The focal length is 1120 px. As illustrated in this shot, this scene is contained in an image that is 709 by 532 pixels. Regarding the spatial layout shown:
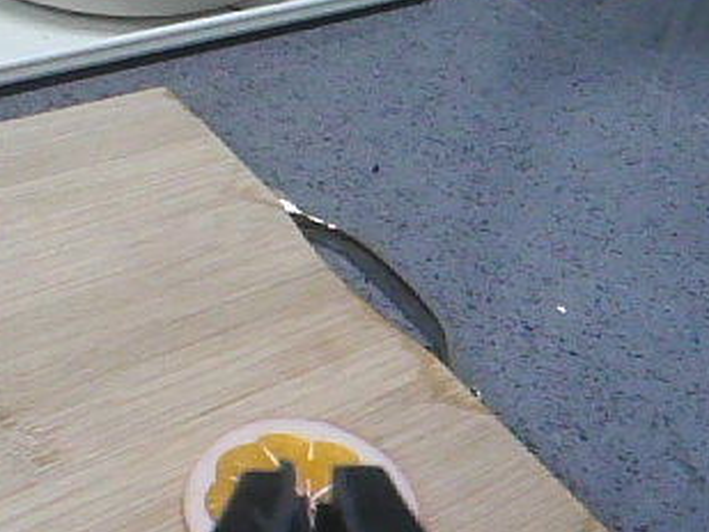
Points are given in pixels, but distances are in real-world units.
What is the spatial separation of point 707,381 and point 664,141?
0.144 meters

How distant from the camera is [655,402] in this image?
352 mm

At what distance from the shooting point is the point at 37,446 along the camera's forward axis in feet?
0.923

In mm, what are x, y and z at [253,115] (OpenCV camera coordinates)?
(-40, -59, 442)

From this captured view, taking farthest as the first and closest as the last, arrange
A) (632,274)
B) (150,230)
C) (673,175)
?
(673,175)
(632,274)
(150,230)

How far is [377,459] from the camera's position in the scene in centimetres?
29.1

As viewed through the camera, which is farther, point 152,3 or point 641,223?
point 152,3

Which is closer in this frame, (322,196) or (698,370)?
(698,370)

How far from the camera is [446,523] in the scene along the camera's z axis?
28.2cm

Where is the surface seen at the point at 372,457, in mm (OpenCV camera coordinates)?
(5, 50, 291)

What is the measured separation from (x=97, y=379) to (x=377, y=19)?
0.902ft

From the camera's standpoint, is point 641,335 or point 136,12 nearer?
point 641,335

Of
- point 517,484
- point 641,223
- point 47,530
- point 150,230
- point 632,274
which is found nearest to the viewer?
point 47,530

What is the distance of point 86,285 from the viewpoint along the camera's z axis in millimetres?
329

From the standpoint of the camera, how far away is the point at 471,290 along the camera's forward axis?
38.0cm

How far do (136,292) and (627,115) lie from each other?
250 mm

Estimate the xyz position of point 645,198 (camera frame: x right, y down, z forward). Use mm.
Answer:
(112, -26, 439)

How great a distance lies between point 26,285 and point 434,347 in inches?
4.84

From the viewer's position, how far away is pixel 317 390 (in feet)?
1.018

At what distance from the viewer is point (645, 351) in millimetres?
369

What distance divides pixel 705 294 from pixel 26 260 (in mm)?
230

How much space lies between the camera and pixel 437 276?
38.4 centimetres

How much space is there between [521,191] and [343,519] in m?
0.331
